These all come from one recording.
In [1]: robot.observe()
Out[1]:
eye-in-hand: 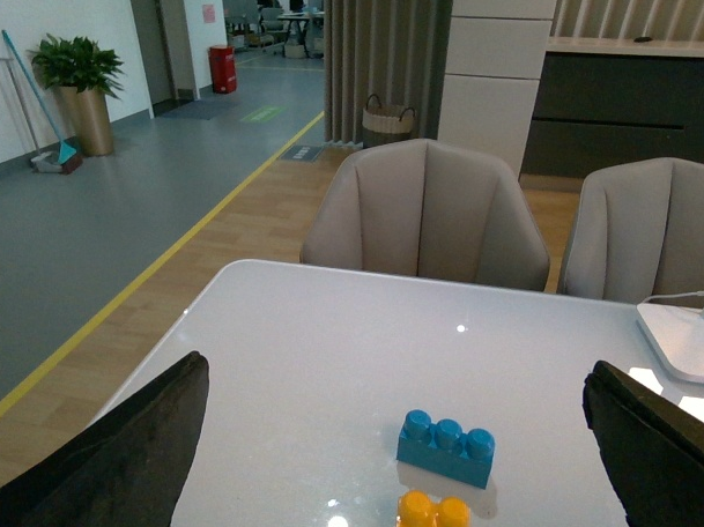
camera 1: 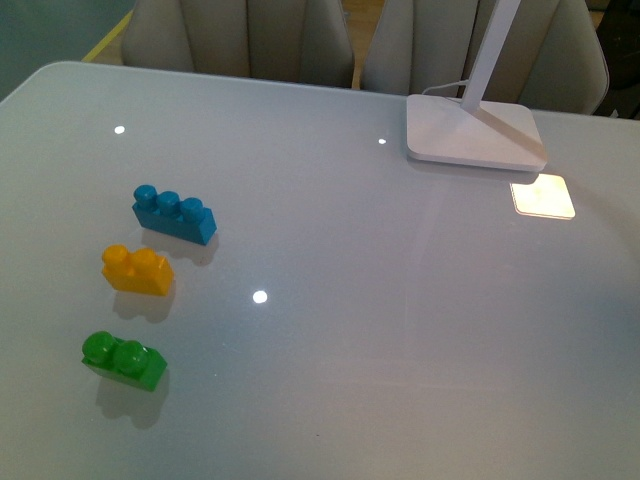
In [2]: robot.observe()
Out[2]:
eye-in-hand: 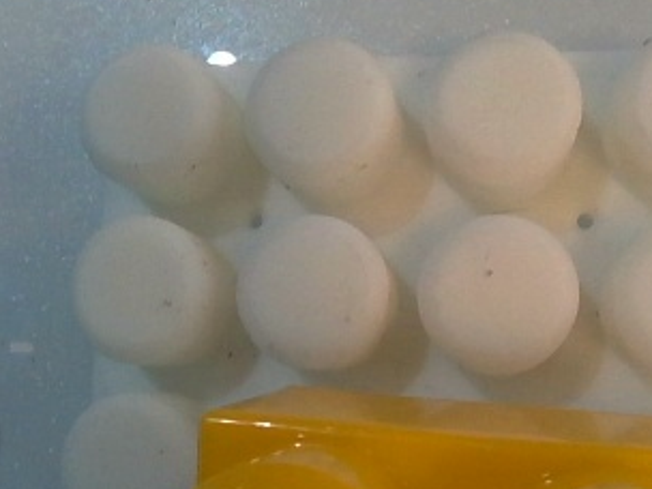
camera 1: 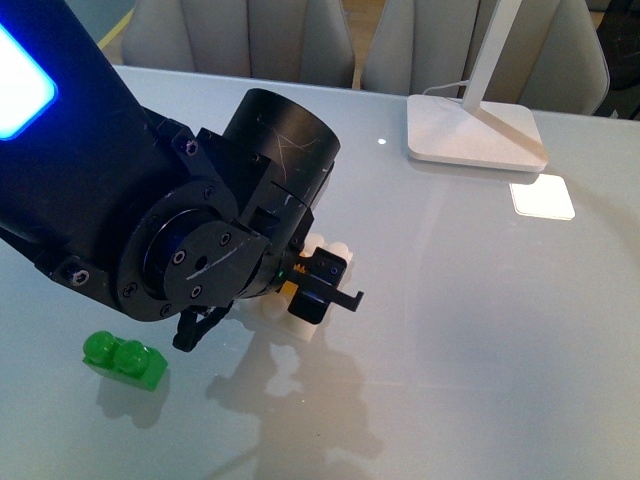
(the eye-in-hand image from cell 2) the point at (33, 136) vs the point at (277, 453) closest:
point at (277, 453)
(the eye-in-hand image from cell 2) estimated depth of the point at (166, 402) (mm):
149
